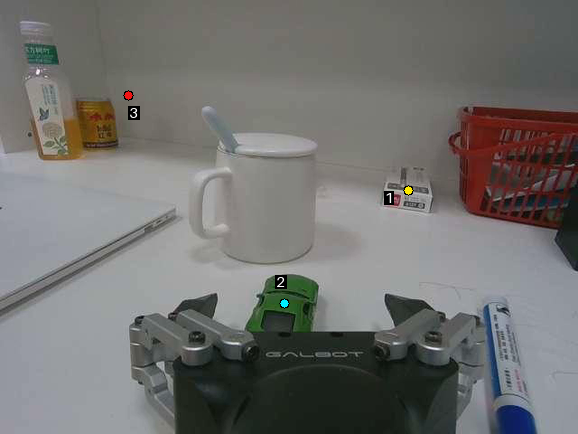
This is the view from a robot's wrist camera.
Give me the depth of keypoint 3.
It's roughly 76.0 cm from the lens.
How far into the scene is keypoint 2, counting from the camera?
19.6 cm.
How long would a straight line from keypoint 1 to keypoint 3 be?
Close to 63.2 cm.
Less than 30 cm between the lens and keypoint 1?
No.
